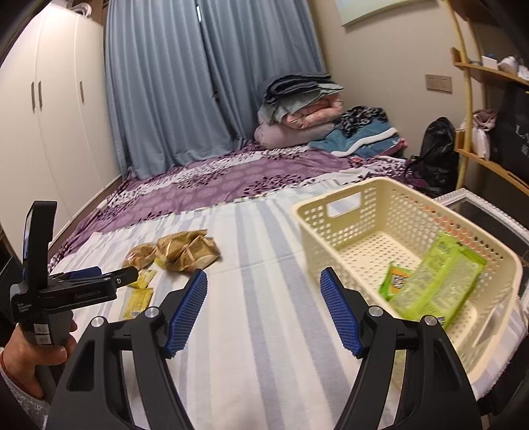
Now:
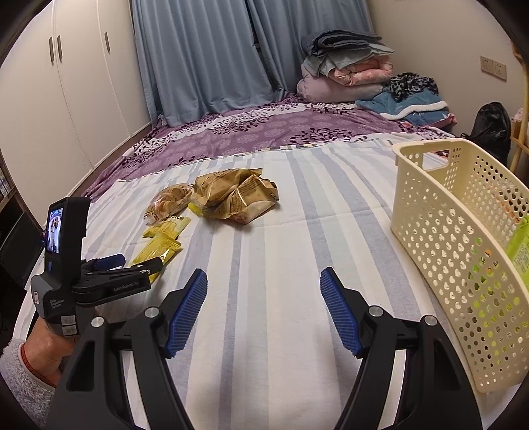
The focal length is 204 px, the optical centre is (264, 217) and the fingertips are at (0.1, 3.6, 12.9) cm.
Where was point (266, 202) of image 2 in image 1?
[210, 256]
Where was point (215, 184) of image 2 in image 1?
[171, 244]
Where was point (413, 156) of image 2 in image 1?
[316, 209]
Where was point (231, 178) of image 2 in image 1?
[183, 239]
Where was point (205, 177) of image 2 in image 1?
[164, 239]
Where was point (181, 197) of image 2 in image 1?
[148, 254]
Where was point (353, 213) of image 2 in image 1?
[278, 259]
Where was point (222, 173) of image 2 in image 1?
[176, 235]
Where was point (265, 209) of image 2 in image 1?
[210, 261]
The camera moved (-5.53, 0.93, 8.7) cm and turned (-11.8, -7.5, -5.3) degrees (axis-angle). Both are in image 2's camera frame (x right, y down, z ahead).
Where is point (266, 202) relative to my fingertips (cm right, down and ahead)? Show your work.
In image 1: (210, 256)
Lens distortion: too large to triangulate
Depth ≈ 29.2 cm
Right of the camera = (x − centre x) × depth ÷ focal length = (266 − 264) × 29.2 ÷ 204 = 0.3 cm
Down from the camera = (y − centre y) × depth ÷ focal length = (202 − 217) × 29.2 ÷ 204 = -2.1 cm
Offset = (right, down, depth) − fingertips = (0.3, -2.1, 29.2) − (0.1, 3.6, 12.9) = (0.2, -5.7, 16.3) cm
Between the fingers? no
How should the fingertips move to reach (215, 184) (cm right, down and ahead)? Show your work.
In image 1: (171, 244)
Lens distortion: too large to triangulate
Depth ≈ 26.8 cm
Right of the camera ≈ -6.6 cm
Down from the camera ≈ -4.5 cm
Offset = (right, down, depth) − fingertips = (-6.6, -4.5, 26.8) − (0.1, 3.6, 12.9) = (-6.7, -8.1, 13.9) cm
Between the fingers? no
